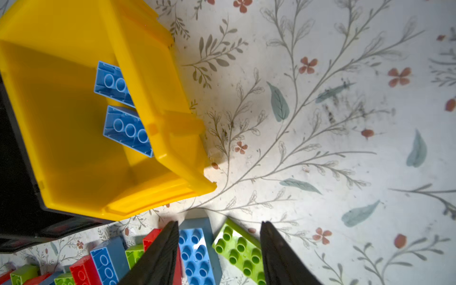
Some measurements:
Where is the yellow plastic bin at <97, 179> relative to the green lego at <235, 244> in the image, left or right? Left.
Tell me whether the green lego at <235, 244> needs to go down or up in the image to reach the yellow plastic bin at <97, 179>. Up.
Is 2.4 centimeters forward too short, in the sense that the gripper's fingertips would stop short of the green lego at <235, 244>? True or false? True.
